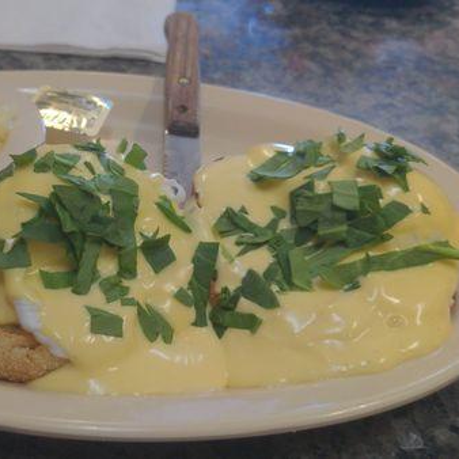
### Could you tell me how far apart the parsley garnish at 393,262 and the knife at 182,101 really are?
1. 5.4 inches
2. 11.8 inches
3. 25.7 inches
1

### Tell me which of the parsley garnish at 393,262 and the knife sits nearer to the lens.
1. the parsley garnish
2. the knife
1

